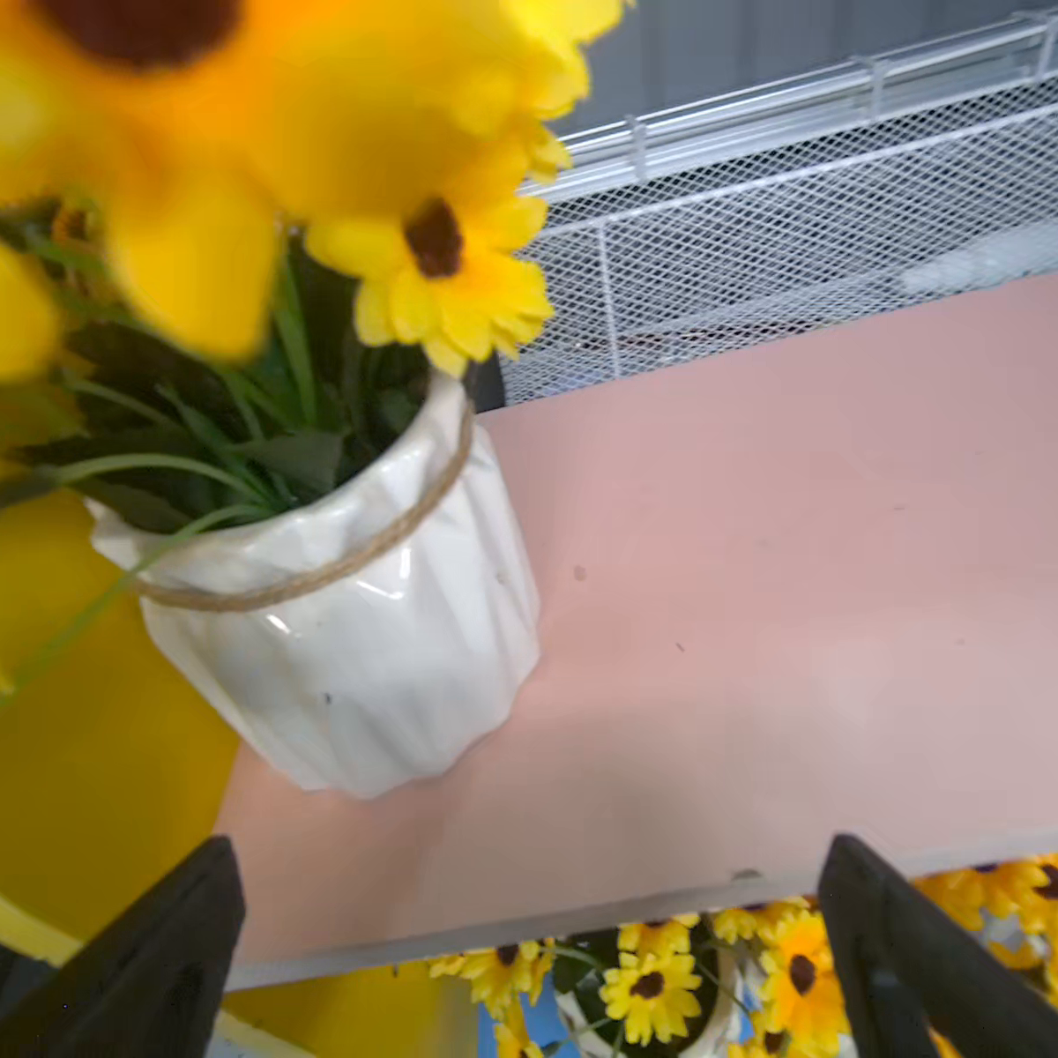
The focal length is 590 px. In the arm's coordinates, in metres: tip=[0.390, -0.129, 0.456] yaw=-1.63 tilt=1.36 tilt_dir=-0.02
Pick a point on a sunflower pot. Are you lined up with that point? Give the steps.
Sunflower pot: at (347, 619)
Spot straight below the gripper: (562, 952)
Gap right in the image ~ -0.032 m
Gap up in the image ~ 0.038 m
Image right, in the arm's axes = (cos(yaw), sin(yaw)) = (cos(-1.63), sin(-1.63)) = (-0.059, -0.998)
Image up, in the arm's axes = (-sin(yaw), cos(yaw)) = (0.998, -0.059)
Move = gap right * image right + gap up * image up = -0.032 * (-0.059, -0.998) + 0.038 * (0.998, -0.059) = (0.040, 0.030) m
Target = tip + move = (0.390, -0.129) + (0.040, 0.030) = (0.430, -0.099) m
Length of the move = sqrt(0.040**2 + 0.030**2) = 0.050 m
Lined up (within 0.02 m)? 0.050 >= 0.02, so no
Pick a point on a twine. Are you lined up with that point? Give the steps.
Twine: at (171, 597)
Spot straight below the gripper: (562, 952)
Gap right in the image ~ -0.064 m
Gap up in the image ~ 0.039 m
Image right, in the arm's axes = (cos(yaw), sin(yaw)) = (cos(-1.63), sin(-1.63)) = (-0.059, -0.998)
Image up, in the arm's axes = (-sin(yaw), cos(yaw)) = (0.998, -0.059)
Move = gap right * image right + gap up * image up = -0.064 * (-0.059, -0.998) + 0.039 * (0.998, -0.059) = (0.043, 0.062) m
Target = tip + move = (0.390, -0.129) + (0.043, 0.062) = (0.433, -0.067) m
Length of the move = sqrt(0.043**2 + 0.062**2) = 0.075 m
Lined up (within 0.02 m)? 0.075 >= 0.02, so no
